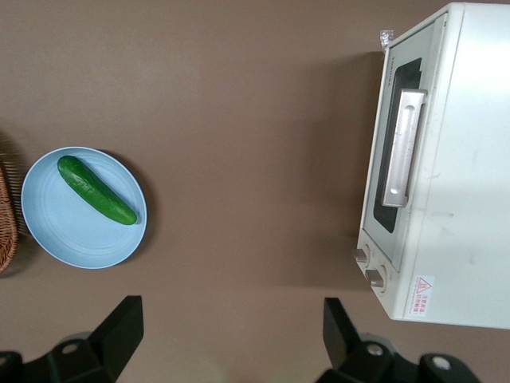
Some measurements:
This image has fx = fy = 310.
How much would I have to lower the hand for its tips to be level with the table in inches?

15.7

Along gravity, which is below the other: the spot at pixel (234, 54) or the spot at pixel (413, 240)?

spot at pixel (234, 54)

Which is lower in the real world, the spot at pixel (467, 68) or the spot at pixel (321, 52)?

spot at pixel (321, 52)

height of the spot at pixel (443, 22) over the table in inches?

7.8

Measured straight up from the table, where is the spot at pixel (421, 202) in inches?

8.1

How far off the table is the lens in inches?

21.2

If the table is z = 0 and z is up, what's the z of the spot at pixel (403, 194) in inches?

7.5

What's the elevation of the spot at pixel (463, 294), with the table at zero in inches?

8.1

